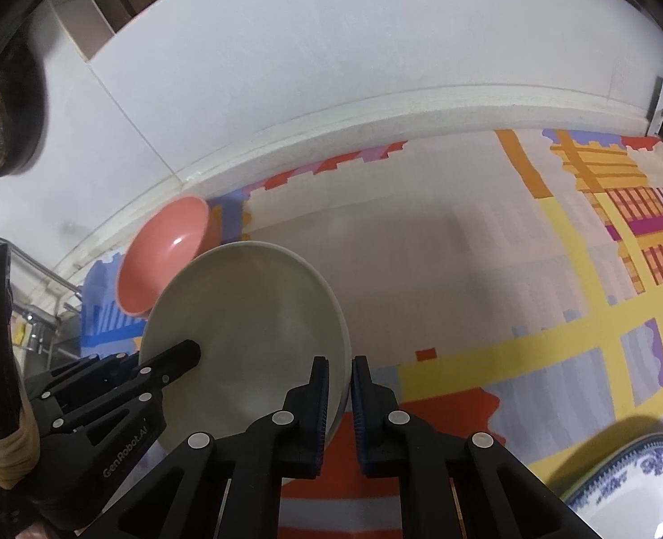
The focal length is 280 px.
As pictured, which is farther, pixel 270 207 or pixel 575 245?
pixel 270 207

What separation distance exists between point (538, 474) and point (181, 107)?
408mm

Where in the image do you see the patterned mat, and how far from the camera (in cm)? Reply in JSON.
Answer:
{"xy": [491, 295], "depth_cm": 16.7}

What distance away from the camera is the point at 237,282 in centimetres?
16.1

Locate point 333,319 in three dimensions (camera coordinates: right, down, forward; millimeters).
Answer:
(1, 22, 123)

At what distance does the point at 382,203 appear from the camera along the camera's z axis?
0.741 feet

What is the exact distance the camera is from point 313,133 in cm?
25.0

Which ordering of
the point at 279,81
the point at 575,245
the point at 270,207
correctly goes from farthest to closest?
the point at 270,207, the point at 279,81, the point at 575,245

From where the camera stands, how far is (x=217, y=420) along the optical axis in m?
0.14

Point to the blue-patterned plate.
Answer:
[639, 488]

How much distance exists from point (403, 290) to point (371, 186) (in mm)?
102

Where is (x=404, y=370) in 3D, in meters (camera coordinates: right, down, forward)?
(0.046, 0.063, 0.161)

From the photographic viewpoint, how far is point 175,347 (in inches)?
5.64

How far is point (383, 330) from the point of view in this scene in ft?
0.58

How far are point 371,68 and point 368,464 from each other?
0.908 feet

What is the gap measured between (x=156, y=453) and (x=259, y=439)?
0.704ft

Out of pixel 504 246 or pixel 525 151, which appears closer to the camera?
pixel 504 246

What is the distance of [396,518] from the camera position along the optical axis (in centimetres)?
11.2

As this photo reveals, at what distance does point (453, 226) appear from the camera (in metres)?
0.20
